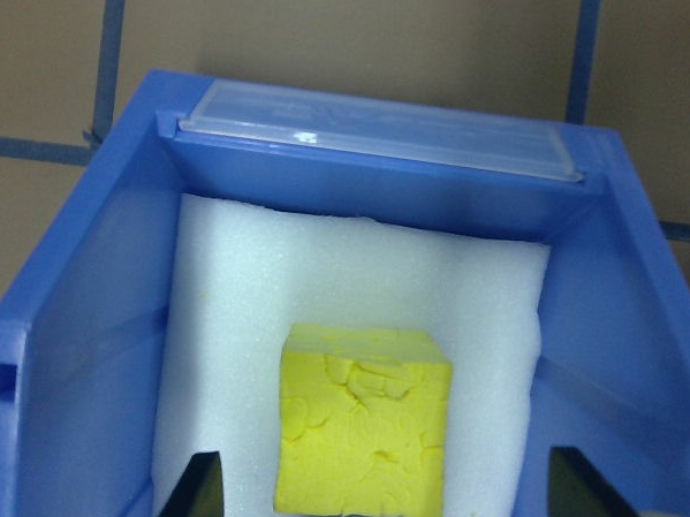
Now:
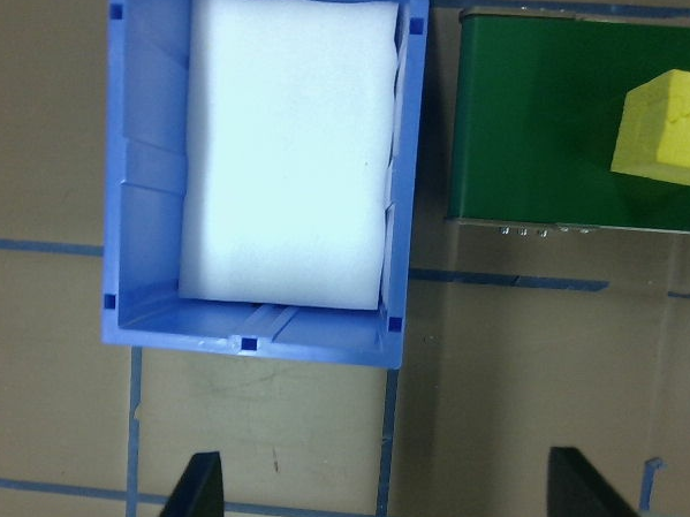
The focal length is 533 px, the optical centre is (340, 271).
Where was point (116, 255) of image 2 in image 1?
out of view
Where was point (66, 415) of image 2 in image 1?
out of view
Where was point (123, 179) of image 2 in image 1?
out of view
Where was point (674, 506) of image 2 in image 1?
out of view
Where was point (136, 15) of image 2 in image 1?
[48, 363]
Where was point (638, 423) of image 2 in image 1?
out of view
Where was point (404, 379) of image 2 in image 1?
out of view
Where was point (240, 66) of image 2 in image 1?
[257, 337]
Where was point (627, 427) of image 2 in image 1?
out of view
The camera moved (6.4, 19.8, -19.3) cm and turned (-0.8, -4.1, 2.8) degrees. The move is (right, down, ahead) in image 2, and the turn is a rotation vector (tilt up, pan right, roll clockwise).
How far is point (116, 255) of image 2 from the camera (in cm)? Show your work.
Same point in image 1: out of view, so can't triangulate
Depth ~ 36.1 cm
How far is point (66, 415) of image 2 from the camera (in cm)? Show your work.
Same point in image 1: out of view, so can't triangulate
Depth ~ 51.9 cm
